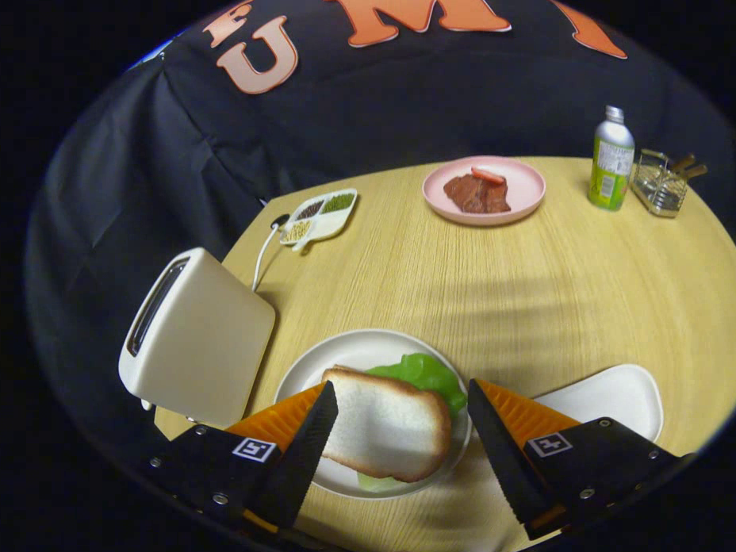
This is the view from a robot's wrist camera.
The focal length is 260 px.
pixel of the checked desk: No checked desk in view
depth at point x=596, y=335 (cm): 18
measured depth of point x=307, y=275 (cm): 42
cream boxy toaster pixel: x=200, y=339
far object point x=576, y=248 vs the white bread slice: point x=576, y=248
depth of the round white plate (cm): 27
